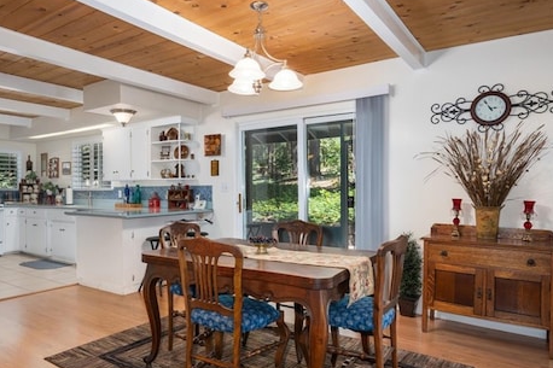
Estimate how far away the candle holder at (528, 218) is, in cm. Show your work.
Endpoints: (529, 200), (528, 241)
True size ≈ 32.9 cm
Size in the image = √((529 - 528)² + (241 - 200)²) = 41 px
Focal length ≈ 410 px
Depth = focal length · true size / size in the image = 410 · 32.9 / 41 = 329.0 cm
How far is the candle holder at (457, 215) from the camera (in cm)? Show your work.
Endpoints: (456, 198), (456, 237)
True size ≈ 33.9 cm
Size in the image = 237 - 198 = 39 px
Depth = focal length · true size / size in the image = 410 · 33.9 / 39 = 356.4 cm
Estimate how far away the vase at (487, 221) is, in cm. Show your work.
Endpoints: (487, 206), (487, 240)
True size ≈ 27.4 cm
Size in the image = 240 - 206 = 34 px
Depth = focal length · true size / size in the image = 410 · 27.4 / 34 = 330.4 cm
